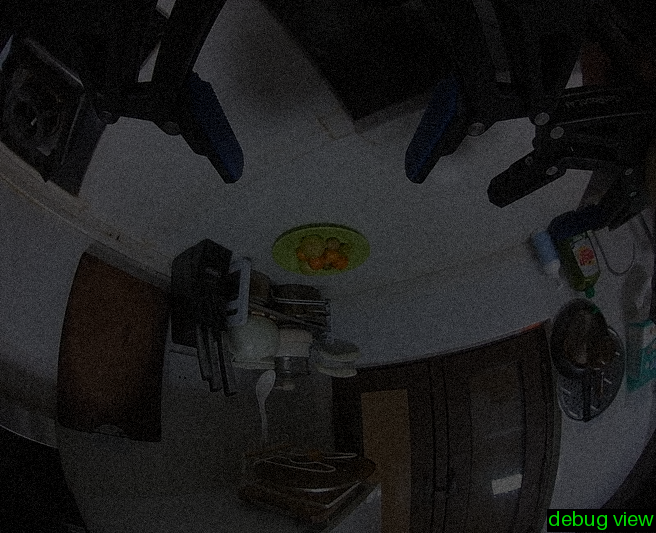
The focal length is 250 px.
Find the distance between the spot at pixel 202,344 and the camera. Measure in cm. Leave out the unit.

40

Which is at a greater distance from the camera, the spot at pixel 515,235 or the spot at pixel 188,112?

spot at pixel 515,235

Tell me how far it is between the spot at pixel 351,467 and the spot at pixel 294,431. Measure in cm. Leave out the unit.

26

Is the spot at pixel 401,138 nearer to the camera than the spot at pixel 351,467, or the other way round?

spot at pixel 401,138

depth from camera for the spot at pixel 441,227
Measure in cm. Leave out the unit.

53

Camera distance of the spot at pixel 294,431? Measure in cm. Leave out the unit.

67

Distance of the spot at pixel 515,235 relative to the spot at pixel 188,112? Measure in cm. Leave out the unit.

77

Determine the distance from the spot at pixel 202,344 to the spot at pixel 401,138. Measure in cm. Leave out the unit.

48

